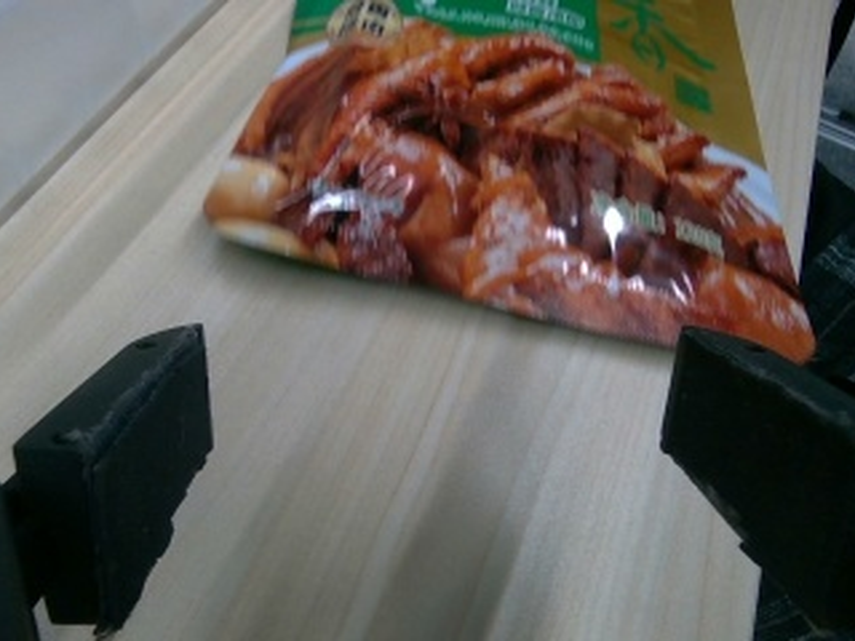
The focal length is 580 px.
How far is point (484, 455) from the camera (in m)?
0.140
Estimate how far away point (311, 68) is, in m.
0.172
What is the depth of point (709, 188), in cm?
17.0
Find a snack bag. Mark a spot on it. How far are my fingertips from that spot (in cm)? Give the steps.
Where the fingertips would meet: pixel (436, 359), depth ≈ 11.4 cm
Snack bag: pixel (498, 148), depth ≈ 16.1 cm
Forward = object depth - fingertip depth = 16.1 - 11.4 = 4.7 cm
Right of the fingertips ≈ 2.1 cm
Down from the fingertips ≈ -5.6 cm
Distance = √(forward² + right² + down²) = √(4.7² + 2.1² + (-5.6)²) = 7.6 cm
